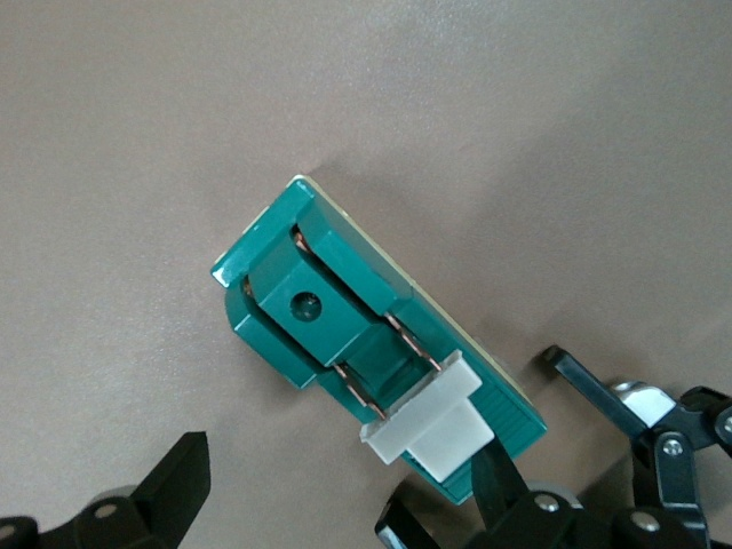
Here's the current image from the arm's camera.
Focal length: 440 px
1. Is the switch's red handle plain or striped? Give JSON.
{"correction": "the handle is white, not red", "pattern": "plain"}
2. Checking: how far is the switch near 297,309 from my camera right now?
0.124 m
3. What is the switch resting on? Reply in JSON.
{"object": "switch", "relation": "on", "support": "plain greyish surface"}
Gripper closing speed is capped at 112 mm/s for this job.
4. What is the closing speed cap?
The closing speed cap is 112 mm/s.
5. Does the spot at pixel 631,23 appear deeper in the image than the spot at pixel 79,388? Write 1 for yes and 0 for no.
0
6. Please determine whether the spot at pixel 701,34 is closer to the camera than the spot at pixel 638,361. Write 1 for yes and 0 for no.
1
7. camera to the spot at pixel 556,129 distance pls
0.156 m
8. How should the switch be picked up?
By its body, avoiding the metal blades
